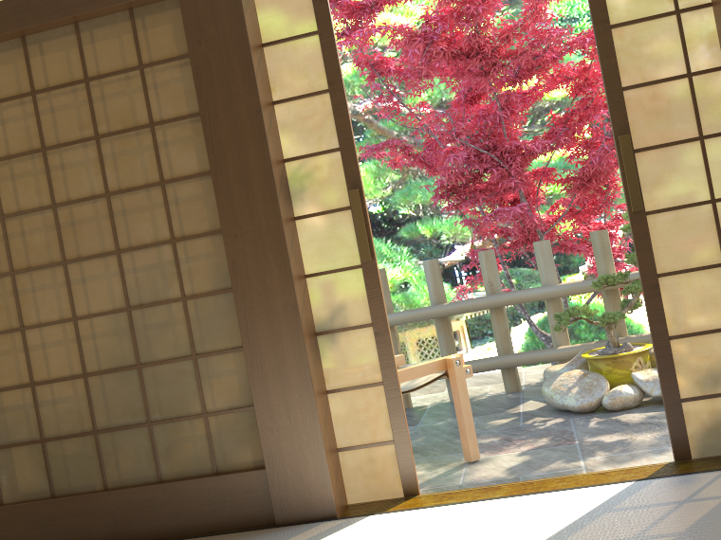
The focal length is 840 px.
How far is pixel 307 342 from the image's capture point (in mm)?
3420

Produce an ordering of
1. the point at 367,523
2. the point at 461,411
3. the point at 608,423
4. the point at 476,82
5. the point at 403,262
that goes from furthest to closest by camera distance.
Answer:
1. the point at 403,262
2. the point at 476,82
3. the point at 608,423
4. the point at 461,411
5. the point at 367,523

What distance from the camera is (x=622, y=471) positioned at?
10.9 ft

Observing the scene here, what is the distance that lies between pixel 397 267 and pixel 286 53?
20.0 ft

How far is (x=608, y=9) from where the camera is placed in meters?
3.30

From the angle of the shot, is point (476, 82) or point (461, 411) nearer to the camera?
point (461, 411)

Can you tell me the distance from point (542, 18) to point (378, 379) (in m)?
3.23

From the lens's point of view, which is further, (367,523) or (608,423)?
(608,423)

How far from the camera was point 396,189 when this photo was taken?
9542 millimetres

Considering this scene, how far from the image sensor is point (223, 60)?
3.39m

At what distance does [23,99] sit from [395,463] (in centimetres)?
224

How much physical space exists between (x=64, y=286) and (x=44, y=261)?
0.14 m

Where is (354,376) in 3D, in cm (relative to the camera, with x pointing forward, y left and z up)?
(355, 3, -45)

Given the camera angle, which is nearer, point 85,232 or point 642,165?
point 642,165

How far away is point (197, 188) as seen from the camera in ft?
11.6

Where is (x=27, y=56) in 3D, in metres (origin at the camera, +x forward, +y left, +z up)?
(3.65, 1.44, 0.93)

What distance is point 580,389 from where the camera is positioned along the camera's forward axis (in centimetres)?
498

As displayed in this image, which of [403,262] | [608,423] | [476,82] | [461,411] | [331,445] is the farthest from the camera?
[403,262]

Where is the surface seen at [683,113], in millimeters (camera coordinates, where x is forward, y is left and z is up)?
(3261, -1260, 612)

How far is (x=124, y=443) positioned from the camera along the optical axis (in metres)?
3.64

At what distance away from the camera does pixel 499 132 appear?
6.30 metres

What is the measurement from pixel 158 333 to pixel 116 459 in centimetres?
59

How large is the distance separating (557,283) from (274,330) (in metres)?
3.07
